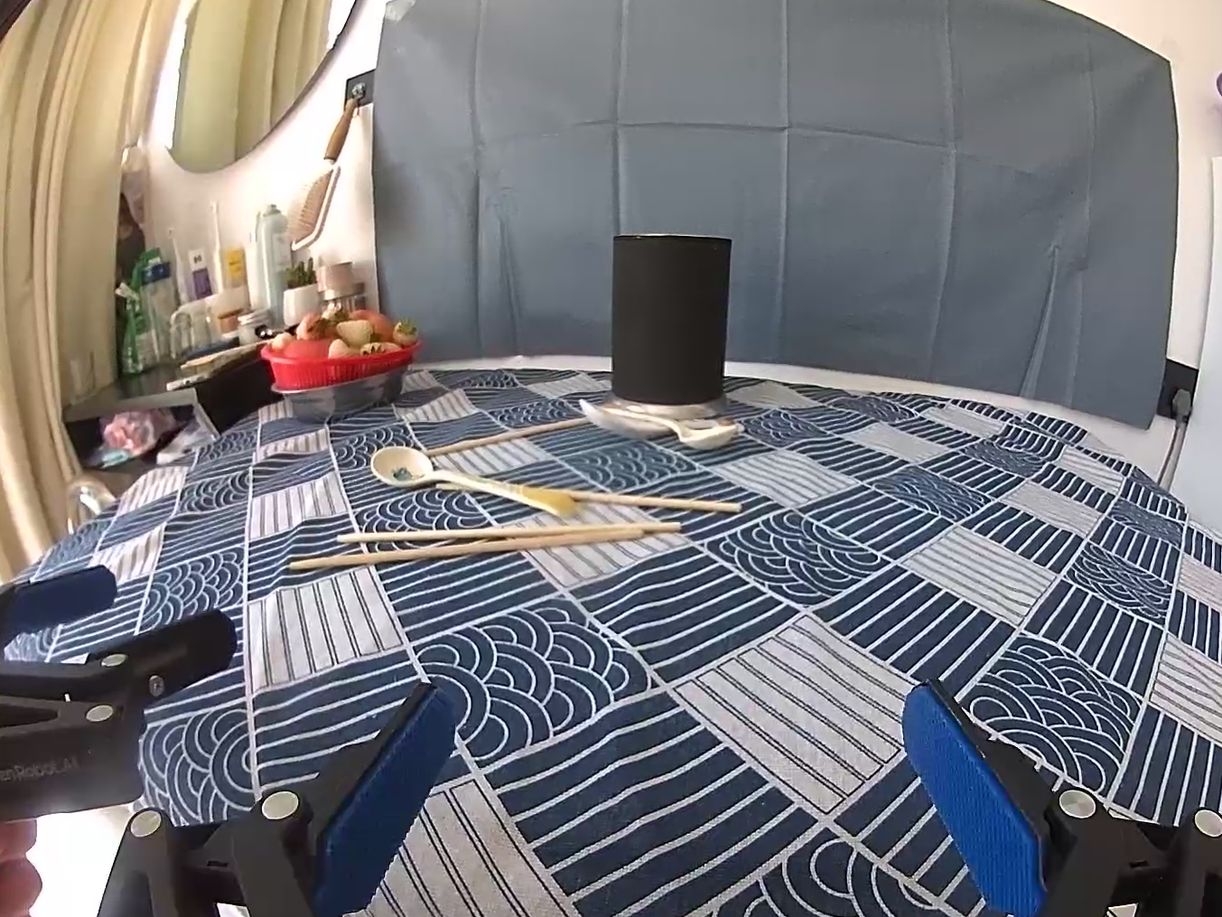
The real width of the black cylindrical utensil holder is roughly 3.9in.
